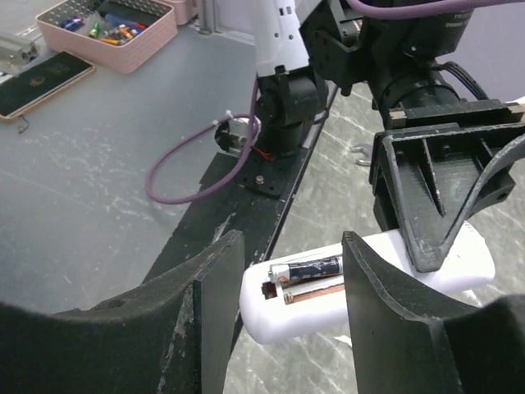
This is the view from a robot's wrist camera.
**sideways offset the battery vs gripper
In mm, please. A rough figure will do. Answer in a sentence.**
To line the gripper up with the battery, it needs to move 16 mm right.

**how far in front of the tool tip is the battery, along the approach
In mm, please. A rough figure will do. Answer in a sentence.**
Moving straight along its axis, the tool tip reaches the level of the battery after 12 mm.

